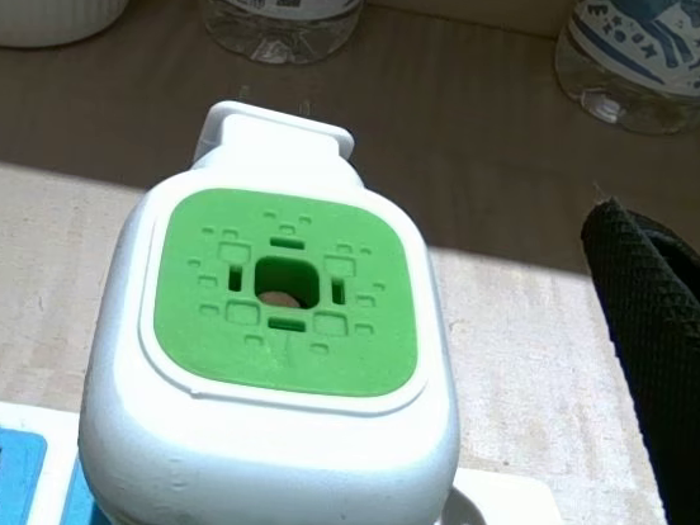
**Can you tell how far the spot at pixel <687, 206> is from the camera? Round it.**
Roughly 32 cm.

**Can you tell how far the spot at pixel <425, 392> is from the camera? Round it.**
Roughly 10 cm.

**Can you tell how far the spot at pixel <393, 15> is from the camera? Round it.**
Roughly 38 cm.

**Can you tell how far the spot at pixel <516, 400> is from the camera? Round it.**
Roughly 24 cm.

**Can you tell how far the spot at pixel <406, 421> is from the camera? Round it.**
Roughly 10 cm.

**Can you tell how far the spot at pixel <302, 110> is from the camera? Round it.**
Roughly 32 cm.

